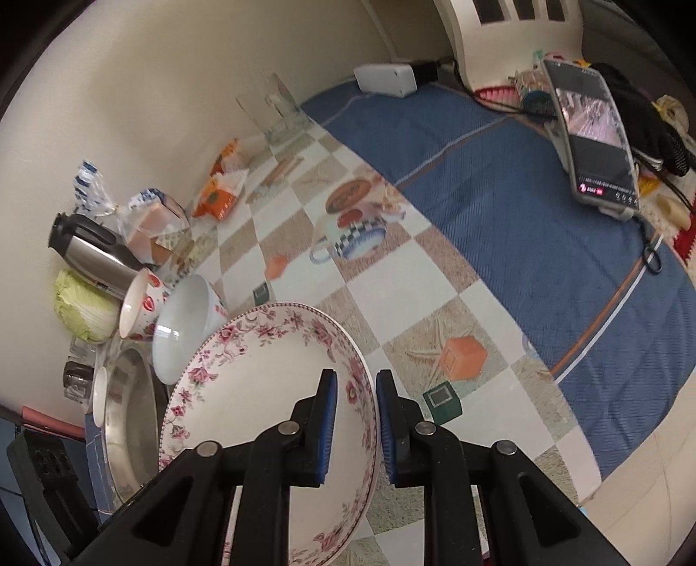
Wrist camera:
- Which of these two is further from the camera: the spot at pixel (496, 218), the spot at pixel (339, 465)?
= spot at pixel (496, 218)
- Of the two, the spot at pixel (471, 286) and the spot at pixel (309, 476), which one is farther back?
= spot at pixel (471, 286)
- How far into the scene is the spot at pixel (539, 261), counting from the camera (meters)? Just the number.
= 0.157
